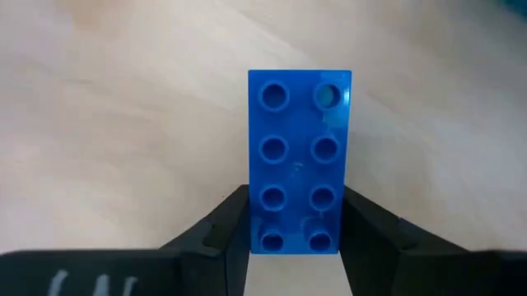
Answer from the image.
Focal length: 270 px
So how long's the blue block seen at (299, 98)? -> Around 6.0cm.
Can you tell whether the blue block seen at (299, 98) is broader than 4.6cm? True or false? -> False.
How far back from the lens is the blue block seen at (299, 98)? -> Around 8.1cm.
